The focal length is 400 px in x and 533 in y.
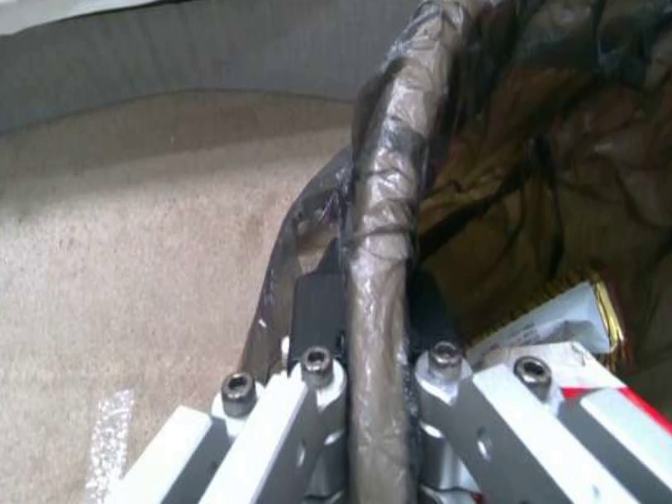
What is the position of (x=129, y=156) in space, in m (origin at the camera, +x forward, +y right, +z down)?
(0.697, -0.364, -0.126)

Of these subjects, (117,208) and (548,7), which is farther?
(117,208)

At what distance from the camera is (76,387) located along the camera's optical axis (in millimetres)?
530

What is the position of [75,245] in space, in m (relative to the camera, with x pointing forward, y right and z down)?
(0.624, -0.413, -0.007)

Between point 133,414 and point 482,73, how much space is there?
529mm

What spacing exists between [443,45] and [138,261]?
1.955 ft

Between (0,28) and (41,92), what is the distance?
0.223 meters

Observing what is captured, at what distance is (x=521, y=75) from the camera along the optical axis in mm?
143

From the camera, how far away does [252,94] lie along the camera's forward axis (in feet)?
2.418

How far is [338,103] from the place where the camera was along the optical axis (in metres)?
0.711

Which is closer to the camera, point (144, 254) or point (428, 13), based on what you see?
point (428, 13)

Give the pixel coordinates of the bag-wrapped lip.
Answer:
[377, 280]

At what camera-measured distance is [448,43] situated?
4.56 inches

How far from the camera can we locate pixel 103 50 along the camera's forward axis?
671 mm

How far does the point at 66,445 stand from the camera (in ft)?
1.637

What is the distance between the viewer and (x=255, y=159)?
67.4 cm

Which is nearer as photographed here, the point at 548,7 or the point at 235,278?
the point at 548,7
